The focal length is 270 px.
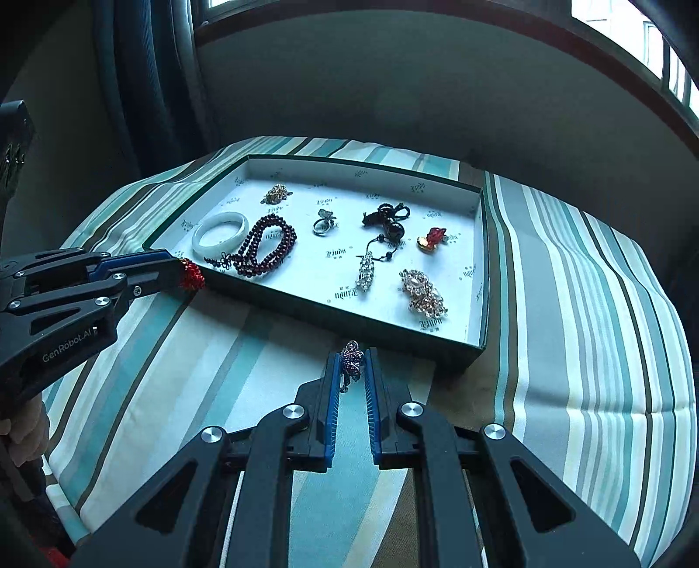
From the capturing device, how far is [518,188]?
0.385 m

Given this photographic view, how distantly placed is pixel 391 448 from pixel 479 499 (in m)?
0.030

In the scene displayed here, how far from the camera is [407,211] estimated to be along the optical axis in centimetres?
28.6

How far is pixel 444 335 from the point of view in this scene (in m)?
0.196

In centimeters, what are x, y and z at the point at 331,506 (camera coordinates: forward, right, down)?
(12.4, -1.3, 13.0)

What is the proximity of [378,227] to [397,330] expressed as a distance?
14.5 centimetres

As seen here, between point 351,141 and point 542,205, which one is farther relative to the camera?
point 351,141

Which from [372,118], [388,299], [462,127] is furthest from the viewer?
[372,118]

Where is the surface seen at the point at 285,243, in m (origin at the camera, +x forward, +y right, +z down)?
(0.244, -0.064, -0.046)

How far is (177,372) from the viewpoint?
176 millimetres

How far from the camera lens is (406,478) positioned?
0.134 metres

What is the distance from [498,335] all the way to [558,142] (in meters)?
0.658

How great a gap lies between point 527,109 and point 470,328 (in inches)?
25.38

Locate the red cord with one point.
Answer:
[192,274]

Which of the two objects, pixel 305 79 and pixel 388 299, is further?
pixel 305 79

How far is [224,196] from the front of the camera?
12.87 inches

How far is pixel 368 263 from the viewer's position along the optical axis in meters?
0.231

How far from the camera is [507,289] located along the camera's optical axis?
22.4cm
